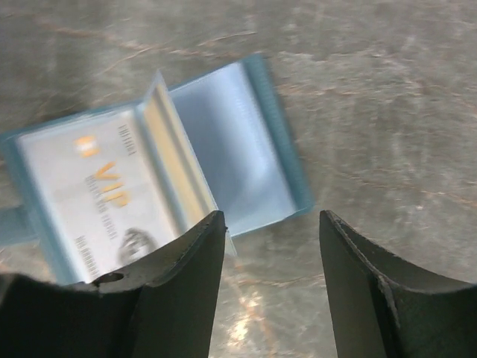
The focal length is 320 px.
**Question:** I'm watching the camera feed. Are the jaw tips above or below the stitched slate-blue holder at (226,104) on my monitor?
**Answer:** Below.

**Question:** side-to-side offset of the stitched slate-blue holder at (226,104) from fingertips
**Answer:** 29 mm left.

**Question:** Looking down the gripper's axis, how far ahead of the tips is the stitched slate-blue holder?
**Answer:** Around 84 mm.

